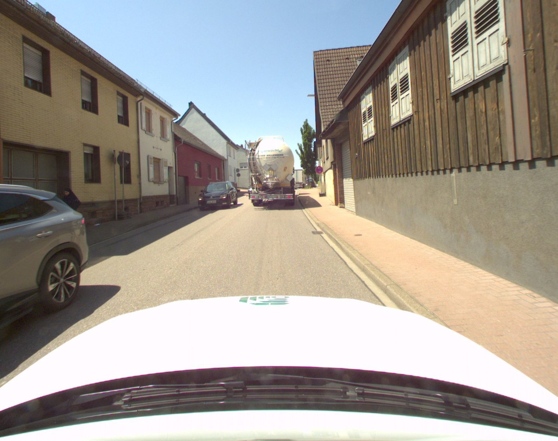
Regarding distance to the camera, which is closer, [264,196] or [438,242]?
[438,242]

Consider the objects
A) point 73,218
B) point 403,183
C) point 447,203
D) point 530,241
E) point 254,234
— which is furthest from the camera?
point 254,234

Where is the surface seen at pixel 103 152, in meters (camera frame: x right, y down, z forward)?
(-7.24, -2.74, 11.94)

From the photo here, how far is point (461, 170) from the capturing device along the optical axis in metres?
4.64

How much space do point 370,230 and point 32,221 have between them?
6.96 metres

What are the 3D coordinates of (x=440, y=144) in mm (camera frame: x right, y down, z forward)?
(2610, -1240, 5085)

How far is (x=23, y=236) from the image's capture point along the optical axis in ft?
10.7

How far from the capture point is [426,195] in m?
5.86

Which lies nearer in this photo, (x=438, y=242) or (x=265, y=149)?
(x=438, y=242)

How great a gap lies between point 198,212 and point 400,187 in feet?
38.0

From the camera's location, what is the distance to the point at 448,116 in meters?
4.77

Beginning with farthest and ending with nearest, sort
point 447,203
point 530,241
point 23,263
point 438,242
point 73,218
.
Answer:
point 438,242 > point 447,203 > point 73,218 > point 530,241 > point 23,263

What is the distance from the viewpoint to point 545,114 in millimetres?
3100

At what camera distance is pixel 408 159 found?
634 cm

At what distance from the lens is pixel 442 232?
546cm

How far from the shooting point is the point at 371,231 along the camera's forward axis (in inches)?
312

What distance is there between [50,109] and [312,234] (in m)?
9.01

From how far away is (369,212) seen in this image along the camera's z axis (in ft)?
32.1

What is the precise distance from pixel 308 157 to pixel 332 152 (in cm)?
2938

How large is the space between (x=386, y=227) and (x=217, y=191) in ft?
39.0

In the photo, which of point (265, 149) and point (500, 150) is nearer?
point (500, 150)

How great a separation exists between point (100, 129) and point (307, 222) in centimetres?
904

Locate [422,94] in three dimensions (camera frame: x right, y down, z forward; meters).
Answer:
(2.59, -2.27, 5.51)
